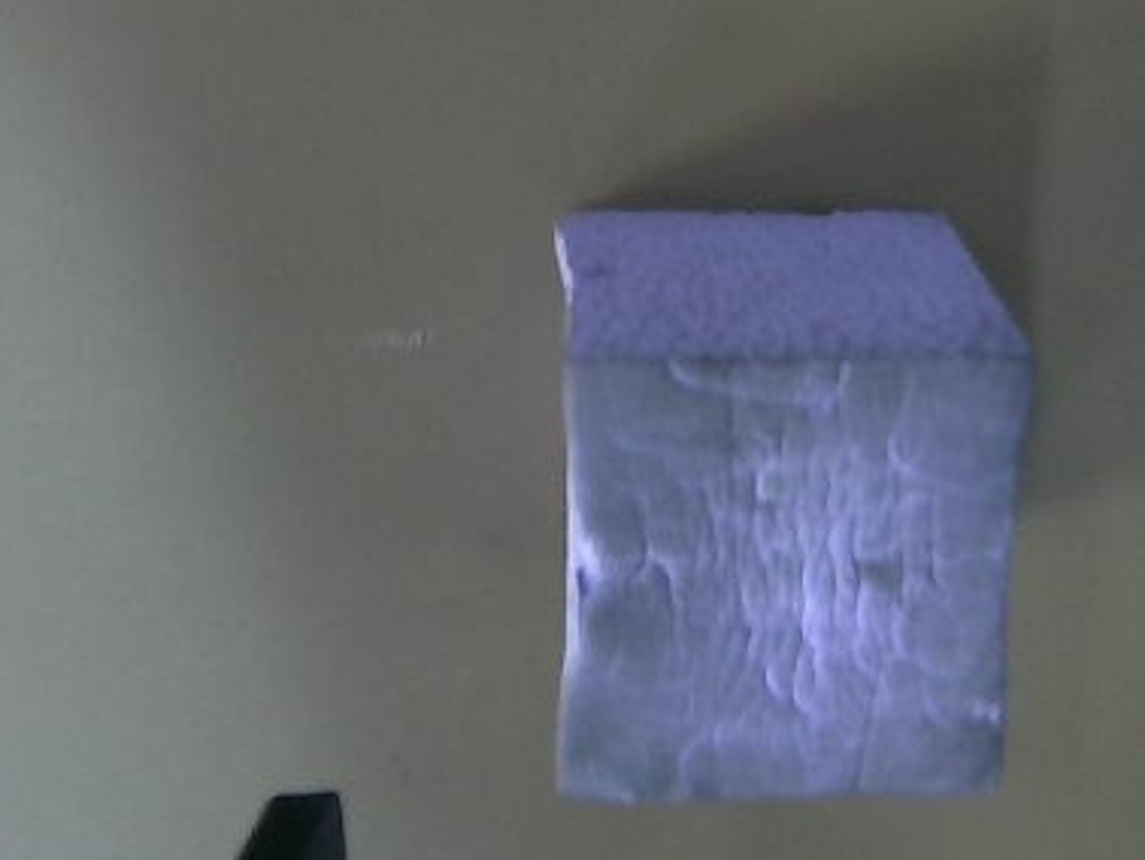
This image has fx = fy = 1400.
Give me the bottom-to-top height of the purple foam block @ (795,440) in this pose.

~6.1 cm

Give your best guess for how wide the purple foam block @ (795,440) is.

~5.3 cm

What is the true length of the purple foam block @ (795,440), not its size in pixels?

~8.2 cm

